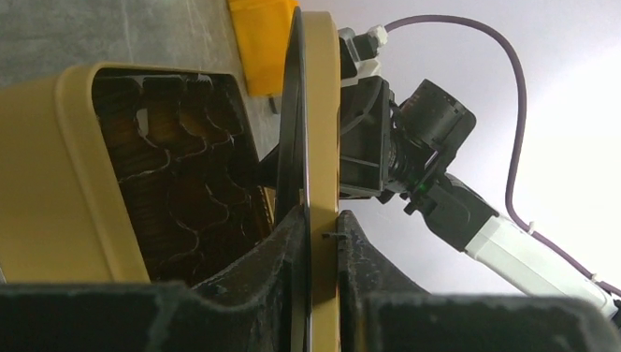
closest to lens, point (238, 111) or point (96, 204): Point (96, 204)
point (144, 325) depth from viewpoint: 3.4 cm
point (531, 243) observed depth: 40.7 cm
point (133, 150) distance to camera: 19.9 cm
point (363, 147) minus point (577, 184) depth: -34.3 cm
